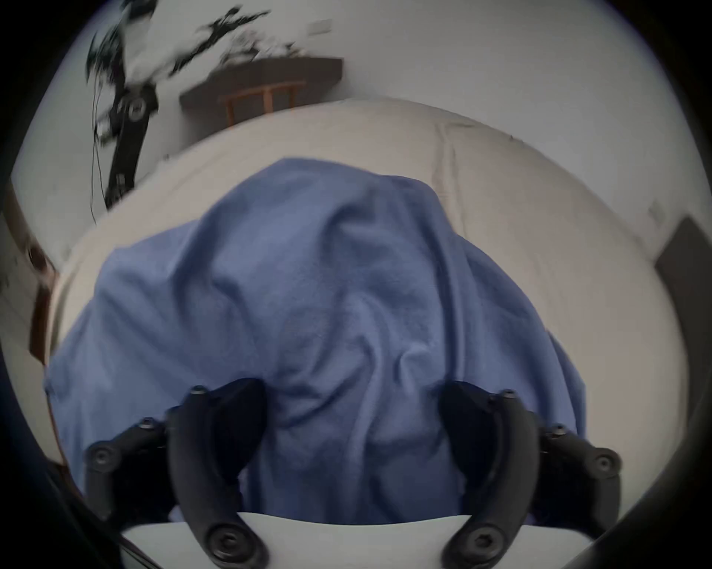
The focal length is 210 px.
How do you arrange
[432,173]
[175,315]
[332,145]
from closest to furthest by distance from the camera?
1. [175,315]
2. [432,173]
3. [332,145]

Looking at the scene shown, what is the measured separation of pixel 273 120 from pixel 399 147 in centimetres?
34.7

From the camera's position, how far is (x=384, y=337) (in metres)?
0.134

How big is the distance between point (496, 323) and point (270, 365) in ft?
0.555

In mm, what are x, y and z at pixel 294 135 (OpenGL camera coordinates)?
(-103, 252, -287)

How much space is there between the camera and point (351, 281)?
15.3cm

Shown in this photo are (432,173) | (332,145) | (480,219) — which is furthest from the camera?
(332,145)

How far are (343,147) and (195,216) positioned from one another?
204 mm

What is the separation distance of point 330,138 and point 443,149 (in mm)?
180

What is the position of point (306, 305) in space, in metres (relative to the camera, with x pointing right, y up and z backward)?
(-0.032, -0.013, -0.136)

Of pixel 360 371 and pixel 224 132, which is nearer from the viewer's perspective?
pixel 360 371

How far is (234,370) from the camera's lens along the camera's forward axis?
0.120 metres

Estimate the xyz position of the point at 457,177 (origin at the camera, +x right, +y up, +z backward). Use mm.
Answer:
(122, 130, -215)

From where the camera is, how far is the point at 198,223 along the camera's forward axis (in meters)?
0.156

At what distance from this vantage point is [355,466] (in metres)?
0.091

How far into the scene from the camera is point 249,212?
0.173 metres

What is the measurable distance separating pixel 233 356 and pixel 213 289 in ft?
0.201

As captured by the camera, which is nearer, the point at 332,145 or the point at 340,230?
the point at 340,230

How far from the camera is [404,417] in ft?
0.354

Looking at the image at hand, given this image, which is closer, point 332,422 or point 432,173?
point 332,422

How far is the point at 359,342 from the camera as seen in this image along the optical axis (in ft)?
0.436

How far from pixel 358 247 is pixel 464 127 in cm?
56.6

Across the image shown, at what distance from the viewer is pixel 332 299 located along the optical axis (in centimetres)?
14.2
